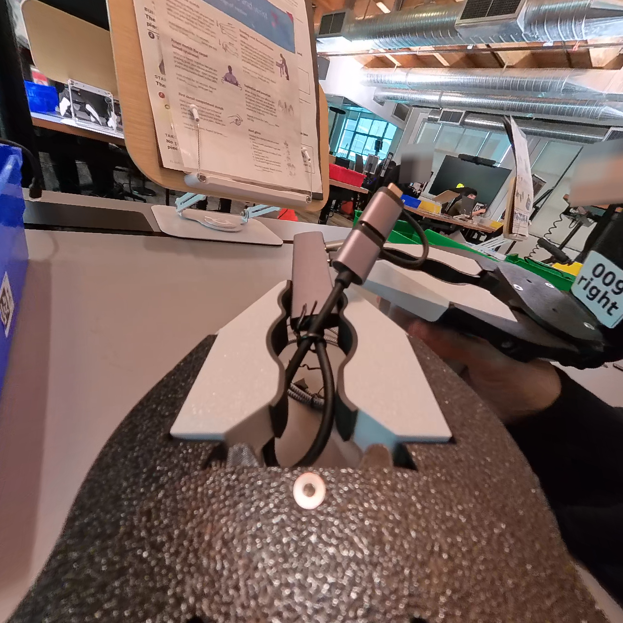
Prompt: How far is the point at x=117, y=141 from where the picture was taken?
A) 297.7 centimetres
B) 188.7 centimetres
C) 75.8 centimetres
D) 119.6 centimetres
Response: D) 119.6 centimetres

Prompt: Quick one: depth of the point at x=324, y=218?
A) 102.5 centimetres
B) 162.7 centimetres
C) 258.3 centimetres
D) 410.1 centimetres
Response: C) 258.3 centimetres

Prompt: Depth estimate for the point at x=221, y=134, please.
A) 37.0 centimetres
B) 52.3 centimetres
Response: A) 37.0 centimetres

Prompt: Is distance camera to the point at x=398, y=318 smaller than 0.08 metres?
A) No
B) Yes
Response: A) No

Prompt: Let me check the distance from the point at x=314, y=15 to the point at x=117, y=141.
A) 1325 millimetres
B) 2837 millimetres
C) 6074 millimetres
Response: C) 6074 millimetres

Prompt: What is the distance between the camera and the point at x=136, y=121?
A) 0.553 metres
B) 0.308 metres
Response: B) 0.308 metres

